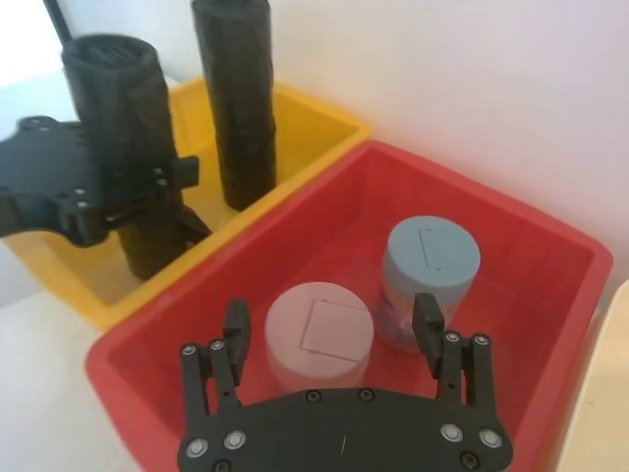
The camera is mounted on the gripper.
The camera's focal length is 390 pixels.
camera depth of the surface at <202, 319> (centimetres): 23
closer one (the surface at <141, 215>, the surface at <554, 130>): surface at <141, 215>
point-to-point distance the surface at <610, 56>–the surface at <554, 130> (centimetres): 5
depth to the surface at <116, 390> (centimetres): 17
